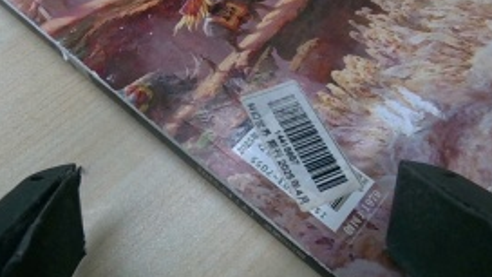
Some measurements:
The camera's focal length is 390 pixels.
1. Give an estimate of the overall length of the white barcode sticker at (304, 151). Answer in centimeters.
Probably 3.9 cm.
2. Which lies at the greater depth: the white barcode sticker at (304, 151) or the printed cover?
Probably the printed cover.
